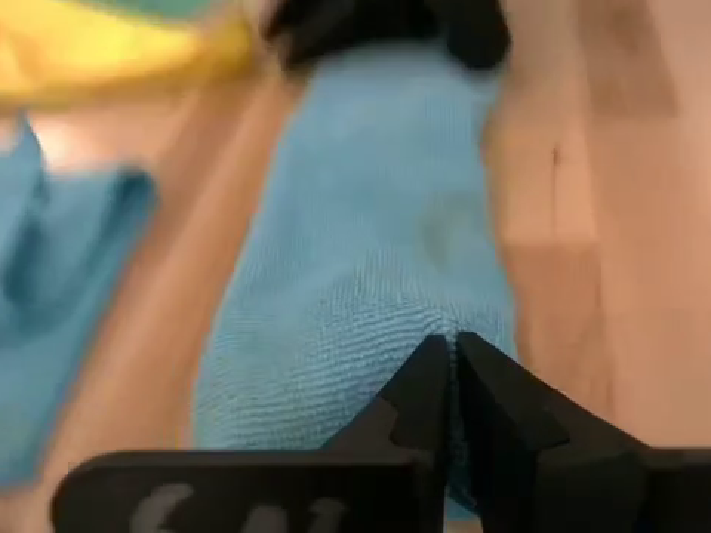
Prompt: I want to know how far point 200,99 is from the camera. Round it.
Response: Maybe 31 cm.

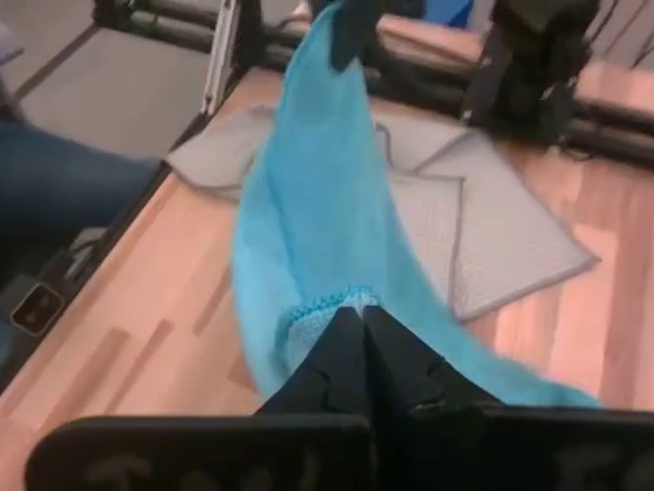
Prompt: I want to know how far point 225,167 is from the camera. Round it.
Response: Maybe 52 cm.

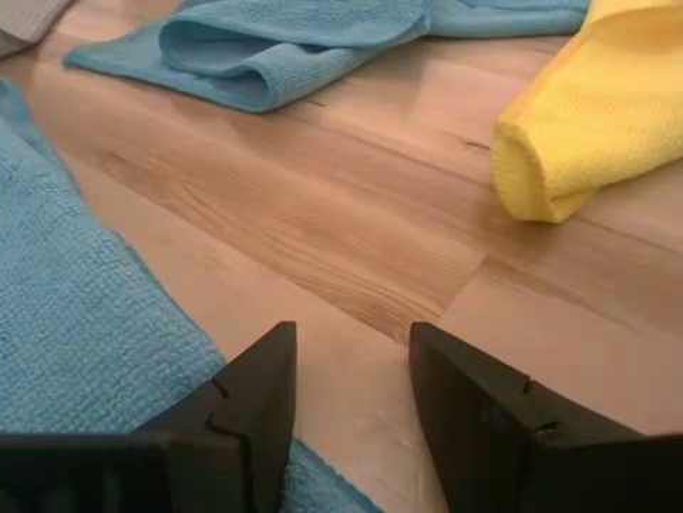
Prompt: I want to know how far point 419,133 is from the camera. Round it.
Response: Maybe 20 cm.

